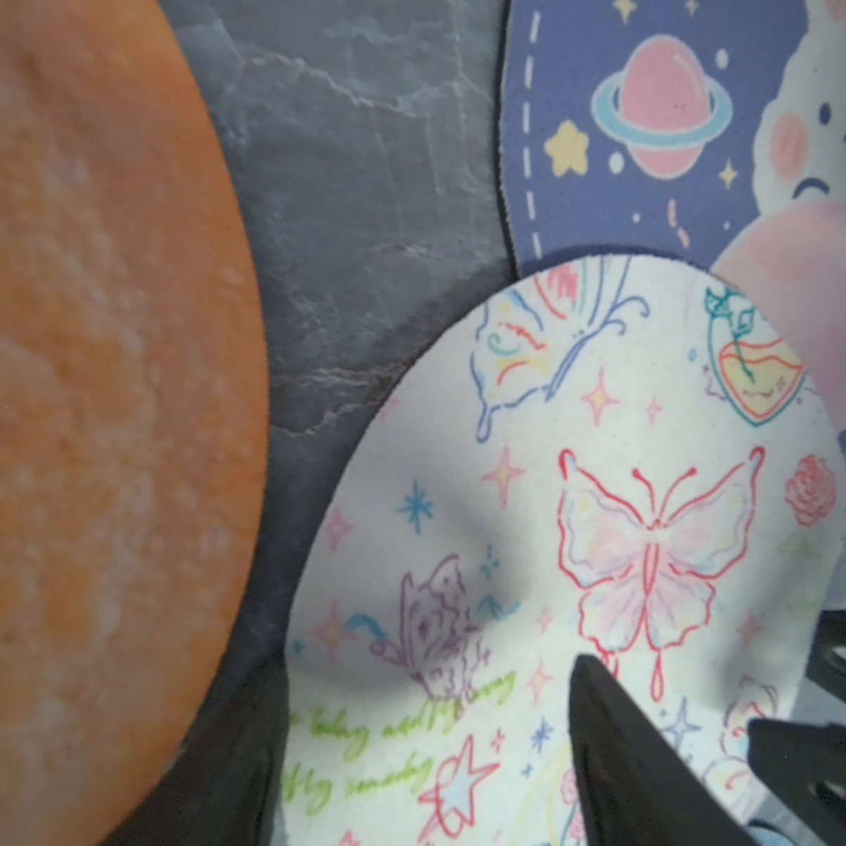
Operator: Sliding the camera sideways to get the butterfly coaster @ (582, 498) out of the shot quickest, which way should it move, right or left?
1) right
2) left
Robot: 2
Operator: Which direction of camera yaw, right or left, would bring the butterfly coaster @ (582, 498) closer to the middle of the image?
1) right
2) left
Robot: 1
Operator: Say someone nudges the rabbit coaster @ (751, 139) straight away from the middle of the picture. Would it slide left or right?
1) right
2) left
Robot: 1
